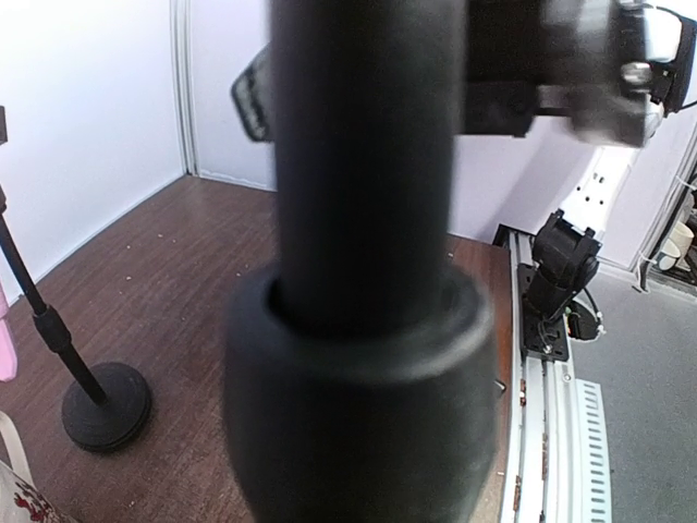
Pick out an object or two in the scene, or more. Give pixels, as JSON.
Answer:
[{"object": "stand pole", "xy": [365, 163]}]

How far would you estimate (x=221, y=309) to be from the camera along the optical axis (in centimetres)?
44.7

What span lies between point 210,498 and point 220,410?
0.095m

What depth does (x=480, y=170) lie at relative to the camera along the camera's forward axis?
619 mm

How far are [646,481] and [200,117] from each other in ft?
3.315

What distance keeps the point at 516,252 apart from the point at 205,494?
0.590 meters

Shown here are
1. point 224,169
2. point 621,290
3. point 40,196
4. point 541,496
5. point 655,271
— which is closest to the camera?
point 541,496

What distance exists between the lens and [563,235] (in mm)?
401

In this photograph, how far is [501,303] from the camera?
1.656 ft

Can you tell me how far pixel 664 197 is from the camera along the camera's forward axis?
0.513m

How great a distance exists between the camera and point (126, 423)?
29.1cm

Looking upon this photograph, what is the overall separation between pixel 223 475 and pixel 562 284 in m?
0.452

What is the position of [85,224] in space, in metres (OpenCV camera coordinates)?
(-0.502, -0.087, 0.545)

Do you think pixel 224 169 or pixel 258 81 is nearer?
pixel 258 81

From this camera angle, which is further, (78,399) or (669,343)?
(669,343)

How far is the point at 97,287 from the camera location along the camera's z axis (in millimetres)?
451

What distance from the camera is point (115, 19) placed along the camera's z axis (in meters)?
0.453

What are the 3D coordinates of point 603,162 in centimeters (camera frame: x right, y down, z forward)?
(29.6, -13.1, 35.9)
